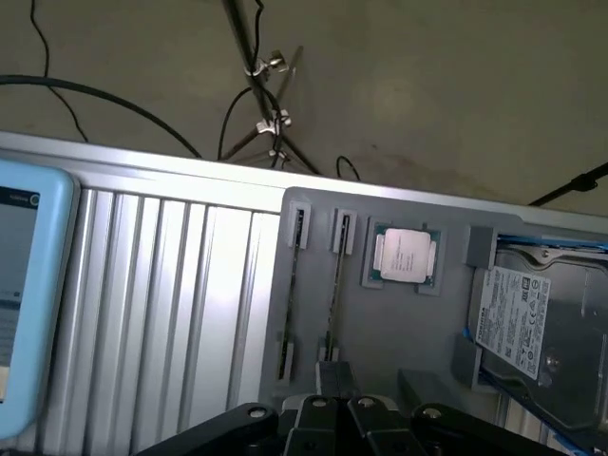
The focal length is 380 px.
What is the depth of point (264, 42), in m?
1.16
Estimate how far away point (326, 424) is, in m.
0.09
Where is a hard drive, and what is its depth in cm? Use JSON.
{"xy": [539, 308], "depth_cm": 22.6}
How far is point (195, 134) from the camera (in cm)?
115.9
